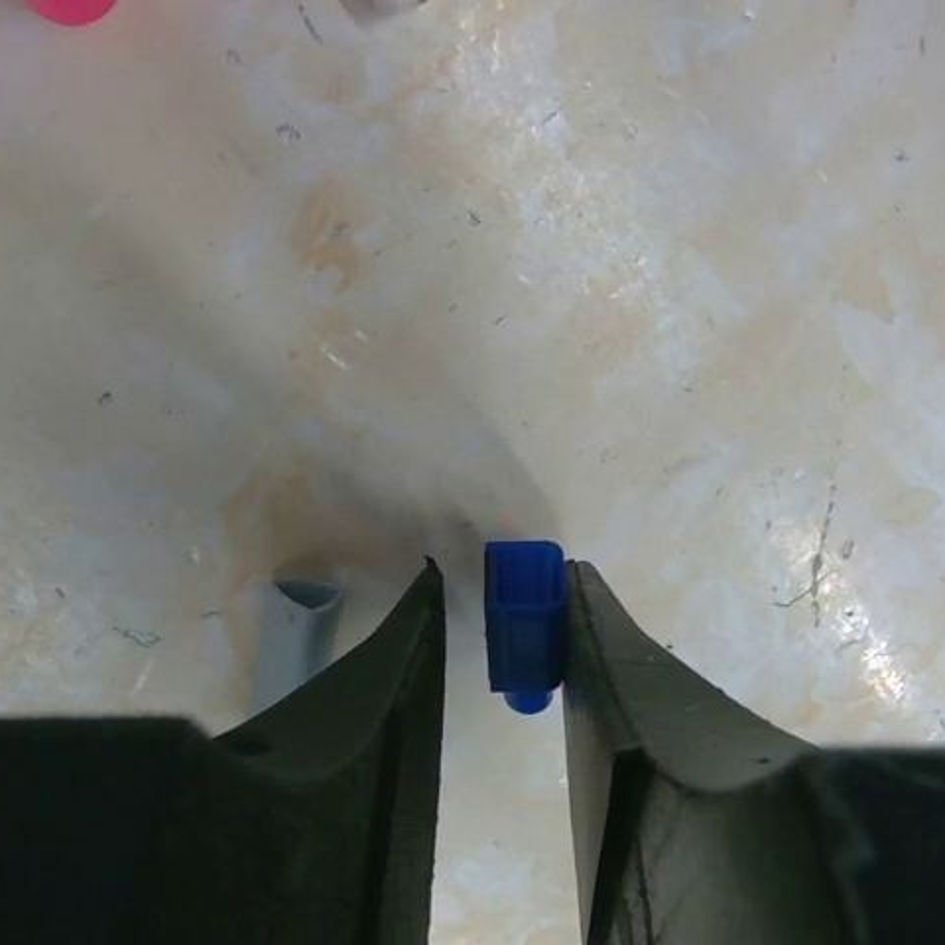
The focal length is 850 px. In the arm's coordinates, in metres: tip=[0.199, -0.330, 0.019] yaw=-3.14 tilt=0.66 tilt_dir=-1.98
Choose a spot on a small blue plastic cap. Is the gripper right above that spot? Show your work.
Small blue plastic cap: pixel (524, 621)
Going straight down, the gripper lands at: (510, 583)
Gap right in the image ≈ -0.003 m
Gap up in the image ≈ 0.001 m
Image right, in the arm's axes = (cos(yaw), sin(yaw)) = (cos(-3.14), sin(-3.14)) = (-1.000, -0.002)
Image up, in the arm's axes = (-sin(yaw), cos(yaw)) = (0.002, -1.000)
Move = gap right × image right + gap up × image up = -0.003 × (-1.000, -0.002) + 0.001 × (0.002, -1.000) = (0.003, -0.001) m
Target = tip + move = (0.199, -0.330) + (0.003, -0.001) = (0.202, -0.331) m
Distance to move = √(0.003² + (-0.001)²) = 0.003 m
Lined up (within 0.02 m)? 0.003 < 0.02, so yes
